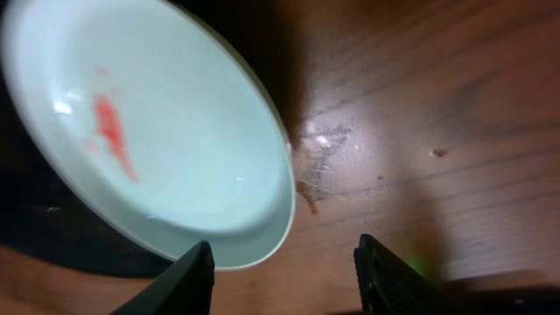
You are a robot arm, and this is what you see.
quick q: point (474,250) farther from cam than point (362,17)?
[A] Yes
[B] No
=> [A]
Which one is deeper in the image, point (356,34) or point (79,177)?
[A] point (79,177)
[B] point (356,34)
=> [A]
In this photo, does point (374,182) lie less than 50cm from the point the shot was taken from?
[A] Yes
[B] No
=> [A]
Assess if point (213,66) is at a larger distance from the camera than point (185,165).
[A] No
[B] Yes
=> [A]
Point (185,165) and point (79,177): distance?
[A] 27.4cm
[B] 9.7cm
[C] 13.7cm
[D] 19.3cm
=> [B]
